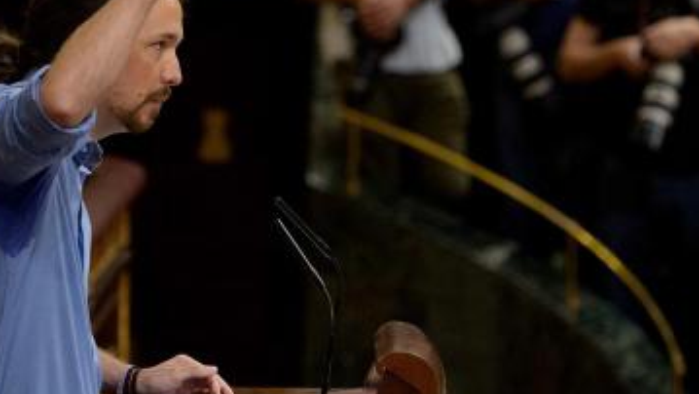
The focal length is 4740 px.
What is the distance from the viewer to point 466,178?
1668cm

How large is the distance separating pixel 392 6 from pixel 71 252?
8.91 m

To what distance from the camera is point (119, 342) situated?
13.6 meters

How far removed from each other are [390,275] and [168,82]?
9622 millimetres

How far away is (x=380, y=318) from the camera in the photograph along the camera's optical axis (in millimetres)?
16381

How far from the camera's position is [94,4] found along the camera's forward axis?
7100mm

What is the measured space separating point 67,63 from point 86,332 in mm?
713

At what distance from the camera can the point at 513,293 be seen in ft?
51.7

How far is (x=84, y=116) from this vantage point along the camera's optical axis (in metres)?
6.43

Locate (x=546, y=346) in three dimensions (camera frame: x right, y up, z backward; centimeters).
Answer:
(65, -49, -1564)

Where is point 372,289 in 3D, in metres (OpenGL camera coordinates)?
(0.08, -0.32, -16.55)

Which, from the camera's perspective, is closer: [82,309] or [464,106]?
[82,309]

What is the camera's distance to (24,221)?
22.5 feet

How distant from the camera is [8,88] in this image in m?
6.86

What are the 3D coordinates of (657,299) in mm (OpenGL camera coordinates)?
(1000, -332, -15400)

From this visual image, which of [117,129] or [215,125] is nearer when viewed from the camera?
[117,129]

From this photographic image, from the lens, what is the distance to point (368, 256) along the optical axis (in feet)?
54.1

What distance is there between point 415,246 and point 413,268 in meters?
0.15

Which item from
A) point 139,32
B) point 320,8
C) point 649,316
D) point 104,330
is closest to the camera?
point 139,32

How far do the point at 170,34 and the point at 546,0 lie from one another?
8.78m

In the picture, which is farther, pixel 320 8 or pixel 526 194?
pixel 320 8

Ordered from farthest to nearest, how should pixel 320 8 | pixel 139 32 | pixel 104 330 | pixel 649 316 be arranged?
pixel 320 8 → pixel 649 316 → pixel 104 330 → pixel 139 32

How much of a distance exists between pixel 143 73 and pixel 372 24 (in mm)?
9016
